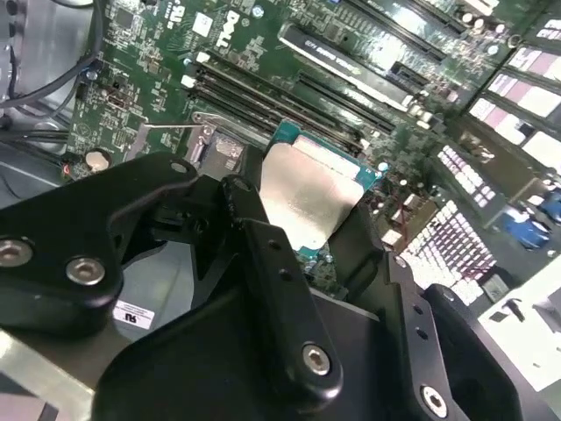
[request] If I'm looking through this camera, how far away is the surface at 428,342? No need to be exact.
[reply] 8 cm
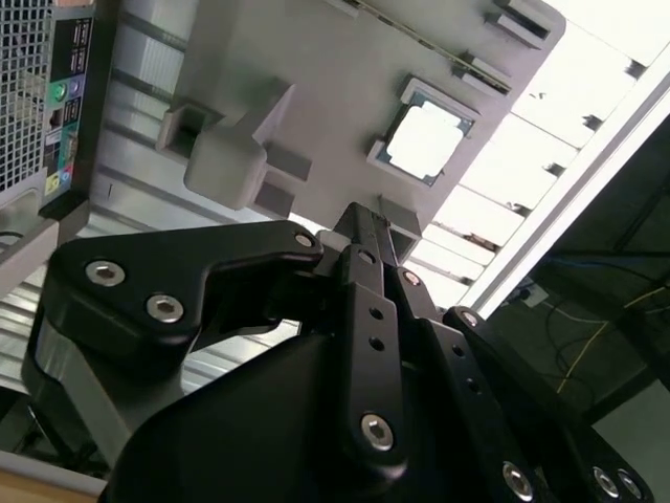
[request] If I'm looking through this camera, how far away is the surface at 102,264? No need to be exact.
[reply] 7 cm
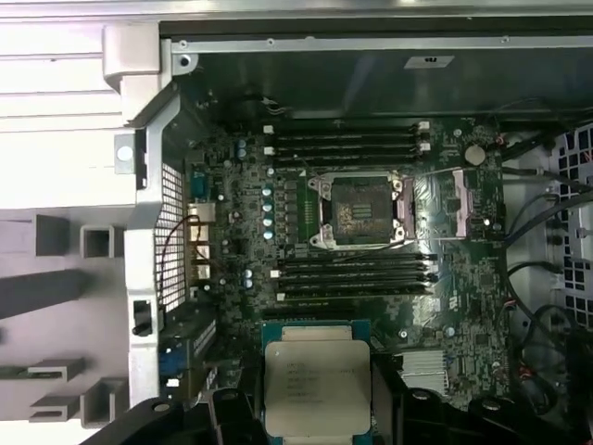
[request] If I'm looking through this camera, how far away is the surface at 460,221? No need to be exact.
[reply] 31 cm
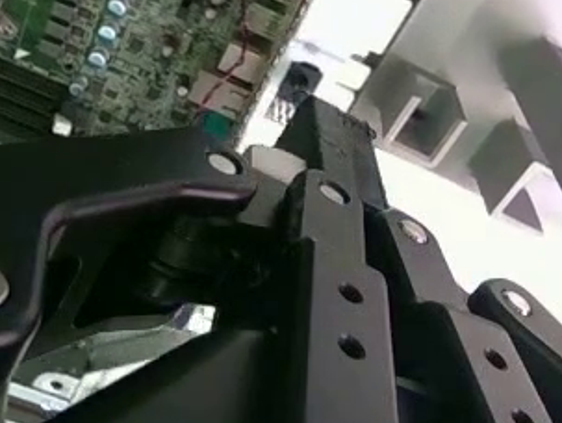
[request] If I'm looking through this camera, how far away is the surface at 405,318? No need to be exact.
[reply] 11 cm
